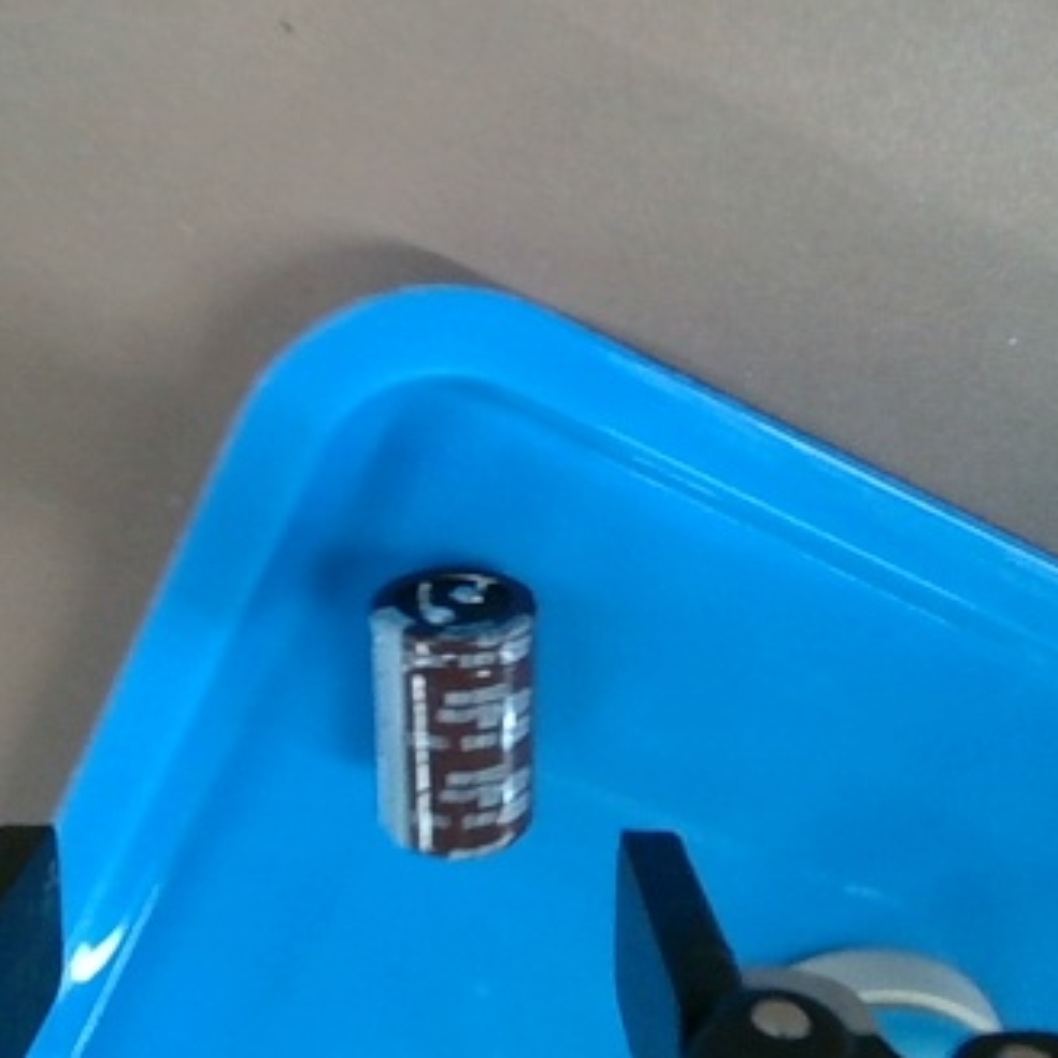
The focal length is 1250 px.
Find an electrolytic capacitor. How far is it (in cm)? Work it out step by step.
Pixel: (456, 714)
Edges: (453, 569), (453, 856)
Size in the image = 856 - 569 = 287 px
Physical size: about 5.2 cm
Distance from the camera = focal length * physical size / size in the image = 1250 * 5.2 / 287 = 22.6 cm
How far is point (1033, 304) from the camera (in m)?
0.220
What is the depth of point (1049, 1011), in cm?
26.8
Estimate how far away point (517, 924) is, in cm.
26.6
